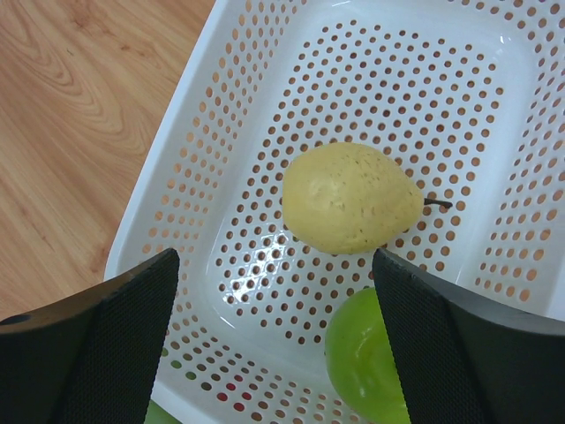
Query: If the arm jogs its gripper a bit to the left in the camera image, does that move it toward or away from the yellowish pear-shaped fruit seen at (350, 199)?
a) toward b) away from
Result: b)
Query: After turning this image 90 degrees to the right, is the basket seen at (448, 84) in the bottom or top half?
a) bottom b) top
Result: a)
